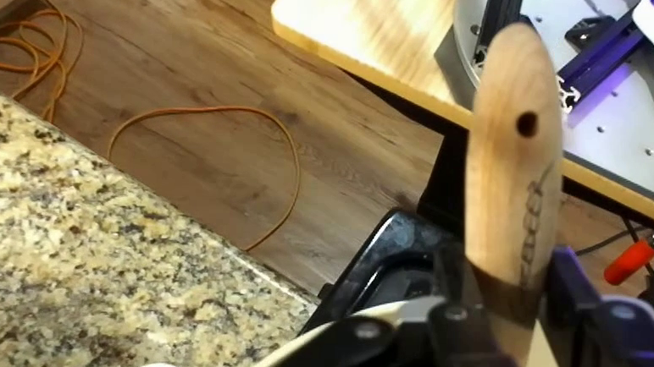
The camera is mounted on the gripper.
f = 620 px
Not the pixel distance, the real one: how far is point (421,152) from the counter located at (19,264)?
Answer:
about 47.0 inches
How far is point (174,281) to point (558,353)?
Answer:
about 12.7 inches
The counter located at (19,264): less than 21 inches from camera? True or false?
Answer:
true
How much depth separates point (558,353) from point (218,150)?
Answer:
about 53.2 inches
